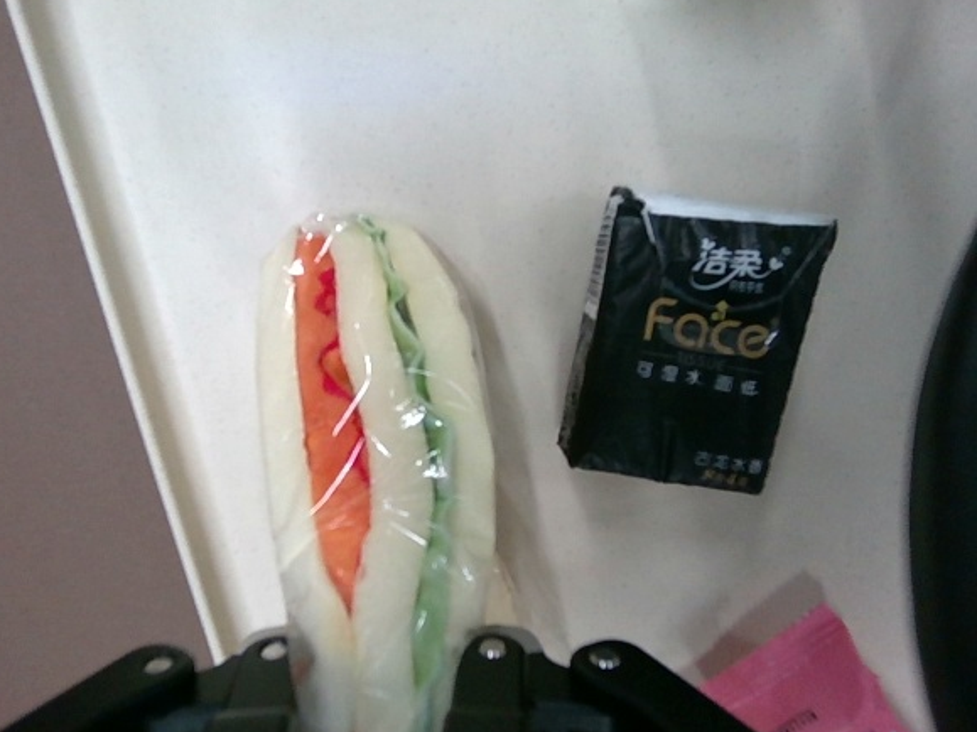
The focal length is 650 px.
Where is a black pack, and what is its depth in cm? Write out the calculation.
Position in the image: (701, 292)
Edges: (668, 481), (722, 208)
Apparent size = √((722 − 668)² + (481 − 208)²) = 278 px
True size ≈ 6.9 cm
Distance = focal length × true size / apparent size = 650 × 6.9 / 278 = 16.1 cm
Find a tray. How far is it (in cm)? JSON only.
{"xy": [468, 103], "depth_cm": 17.4}
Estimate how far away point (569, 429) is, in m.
0.17
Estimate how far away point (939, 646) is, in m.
0.20
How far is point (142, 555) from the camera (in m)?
0.20
